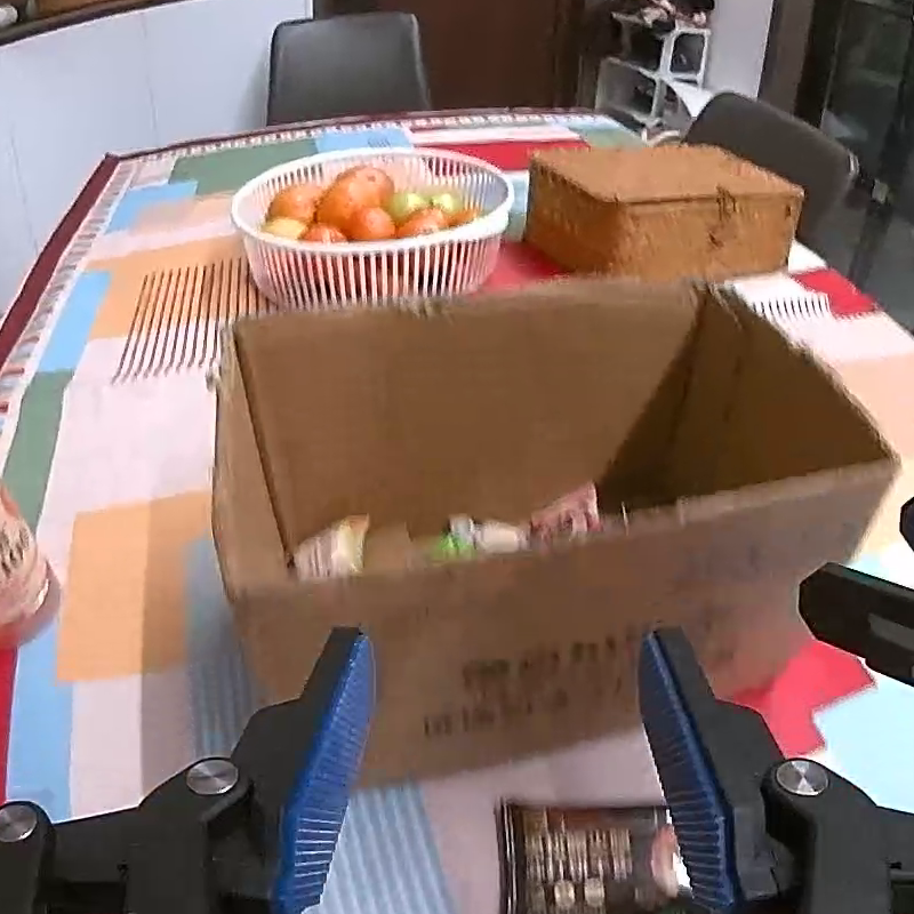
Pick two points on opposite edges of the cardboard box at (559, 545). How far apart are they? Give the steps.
Physical size ≈ 19.8 cm
Edges: (530, 289), (582, 739)
Apparent size = √((582 - 530)² + (739 - 289)²) = 453 px
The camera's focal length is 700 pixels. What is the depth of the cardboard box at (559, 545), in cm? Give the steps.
Depth = focal length × physical size / apparent size = 700 × 19.8 / 453 = 30.6 cm
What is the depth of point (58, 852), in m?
0.063
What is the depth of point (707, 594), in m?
0.235
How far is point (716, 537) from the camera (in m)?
0.213
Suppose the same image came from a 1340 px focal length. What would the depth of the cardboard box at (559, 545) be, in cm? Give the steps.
Depth = focal length × physical size / apparent size = 1340 × 19.8 / 453 = 58.6 cm
